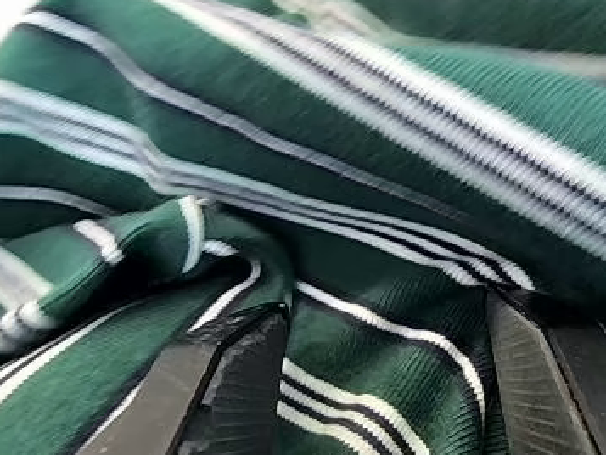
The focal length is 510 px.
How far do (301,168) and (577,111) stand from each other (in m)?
0.048

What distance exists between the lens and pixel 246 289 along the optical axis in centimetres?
11.2

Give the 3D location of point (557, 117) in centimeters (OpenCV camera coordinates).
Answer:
(3.5, -1.5, 7.0)

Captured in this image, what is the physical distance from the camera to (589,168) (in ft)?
0.221

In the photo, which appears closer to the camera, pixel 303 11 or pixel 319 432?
pixel 319 432

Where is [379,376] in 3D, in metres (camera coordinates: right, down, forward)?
(0.015, 0.029, 0.097)

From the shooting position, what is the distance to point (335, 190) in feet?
0.322

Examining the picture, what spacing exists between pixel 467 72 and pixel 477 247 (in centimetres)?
3.1

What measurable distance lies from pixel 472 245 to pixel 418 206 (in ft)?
0.041

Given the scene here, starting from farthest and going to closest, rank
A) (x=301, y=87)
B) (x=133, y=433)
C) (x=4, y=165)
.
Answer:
1. (x=4, y=165)
2. (x=301, y=87)
3. (x=133, y=433)

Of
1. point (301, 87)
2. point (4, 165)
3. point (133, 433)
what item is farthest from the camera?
point (4, 165)

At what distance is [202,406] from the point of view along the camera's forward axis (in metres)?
0.066

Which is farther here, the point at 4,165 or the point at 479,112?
the point at 4,165

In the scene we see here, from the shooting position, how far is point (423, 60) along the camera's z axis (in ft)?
0.263

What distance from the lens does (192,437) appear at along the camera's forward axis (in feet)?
0.201

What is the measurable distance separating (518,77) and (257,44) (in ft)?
0.136

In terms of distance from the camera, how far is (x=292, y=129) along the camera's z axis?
0.096 metres

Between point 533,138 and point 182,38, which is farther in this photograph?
point 182,38

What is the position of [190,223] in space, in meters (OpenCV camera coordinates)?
(-0.023, -0.001, 0.110)

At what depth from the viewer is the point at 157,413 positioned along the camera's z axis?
0.064 metres

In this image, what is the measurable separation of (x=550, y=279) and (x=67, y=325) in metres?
0.096

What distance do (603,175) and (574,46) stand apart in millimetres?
29

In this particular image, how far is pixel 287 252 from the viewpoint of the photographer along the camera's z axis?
114 mm
